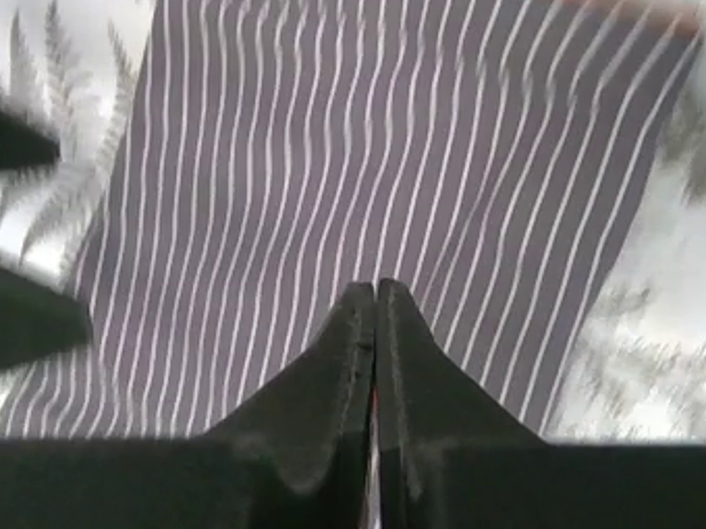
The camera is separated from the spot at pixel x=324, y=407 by 8.9 centimetres.
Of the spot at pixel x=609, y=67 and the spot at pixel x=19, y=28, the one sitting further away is the spot at pixel x=19, y=28.
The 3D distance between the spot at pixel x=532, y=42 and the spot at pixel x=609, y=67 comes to 2.2 centimetres.
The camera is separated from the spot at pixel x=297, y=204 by 26.6 centimetres.
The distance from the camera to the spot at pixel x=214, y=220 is 28.2 centimetres.
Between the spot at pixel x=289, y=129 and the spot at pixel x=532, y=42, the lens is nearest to the spot at pixel x=532, y=42.
